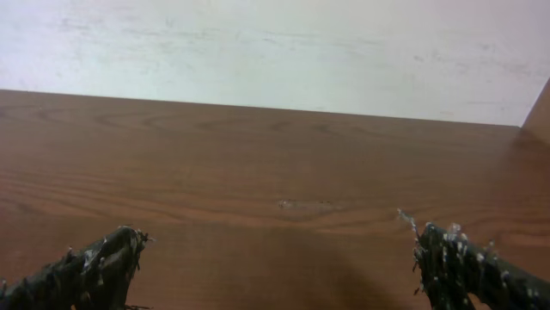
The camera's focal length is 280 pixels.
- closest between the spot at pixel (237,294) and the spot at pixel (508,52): The spot at pixel (237,294).
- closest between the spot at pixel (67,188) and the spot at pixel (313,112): The spot at pixel (67,188).
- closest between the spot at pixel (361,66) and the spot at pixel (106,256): The spot at pixel (106,256).
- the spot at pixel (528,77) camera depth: 56.2 centimeters.
